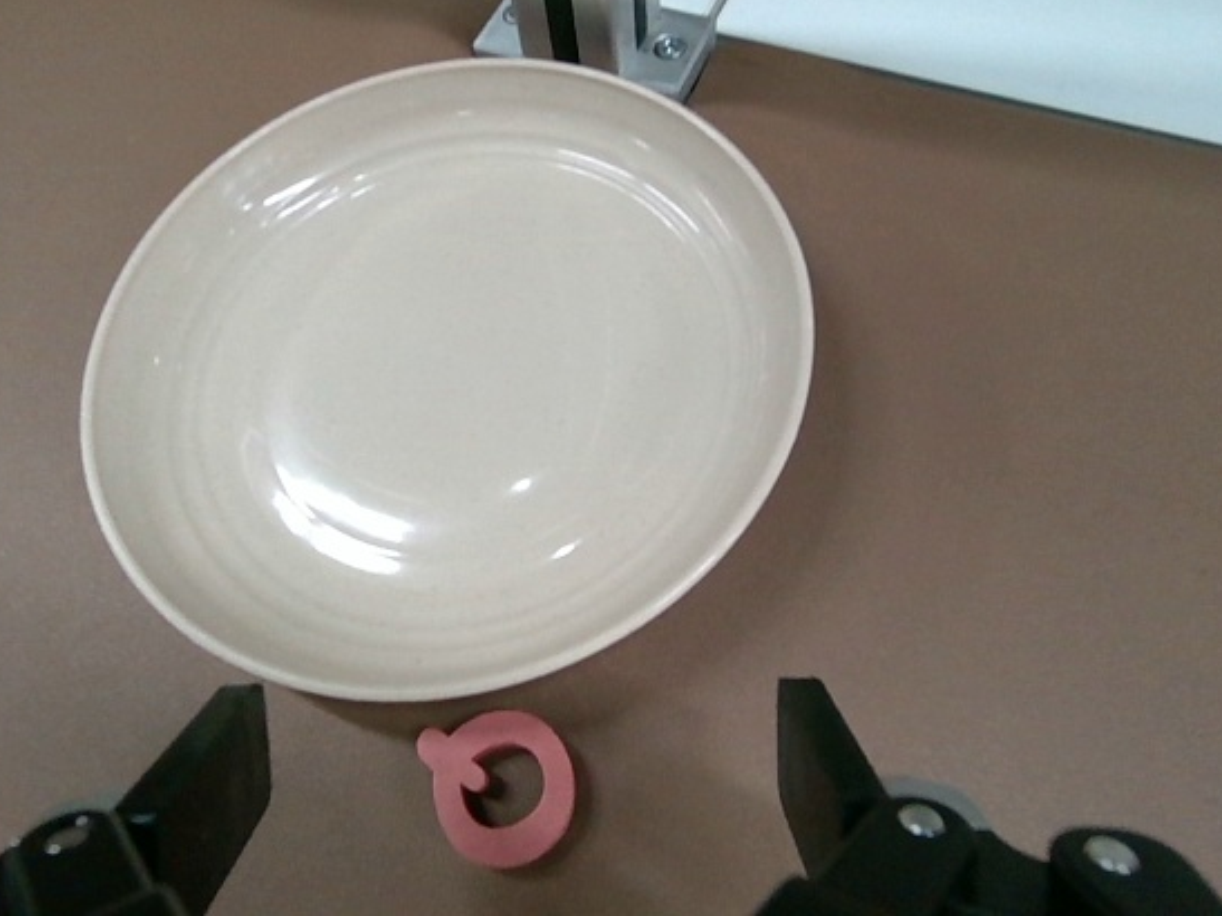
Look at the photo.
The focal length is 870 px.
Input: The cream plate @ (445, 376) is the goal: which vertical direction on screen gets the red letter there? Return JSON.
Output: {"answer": "up"}
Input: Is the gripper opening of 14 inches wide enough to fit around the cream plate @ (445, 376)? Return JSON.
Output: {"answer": true}
